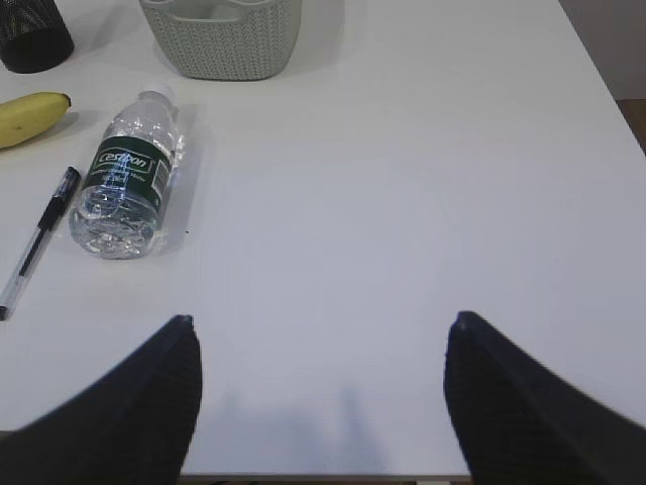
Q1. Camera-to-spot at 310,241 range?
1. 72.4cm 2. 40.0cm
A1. 2. 40.0cm

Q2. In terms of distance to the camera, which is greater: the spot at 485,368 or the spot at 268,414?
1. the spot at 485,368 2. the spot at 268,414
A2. 2. the spot at 268,414

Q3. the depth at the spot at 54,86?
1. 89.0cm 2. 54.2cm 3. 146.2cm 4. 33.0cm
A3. 2. 54.2cm

